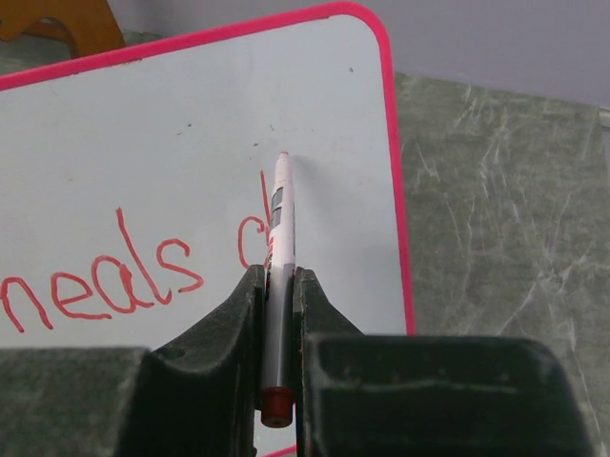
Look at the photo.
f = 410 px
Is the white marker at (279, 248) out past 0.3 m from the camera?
no
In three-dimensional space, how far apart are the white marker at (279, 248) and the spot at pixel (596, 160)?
0.498 m
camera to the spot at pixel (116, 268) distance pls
0.216 m
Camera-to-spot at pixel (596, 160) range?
0.488 m
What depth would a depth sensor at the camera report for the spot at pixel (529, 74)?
0.503 m
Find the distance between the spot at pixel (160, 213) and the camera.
0.207 m
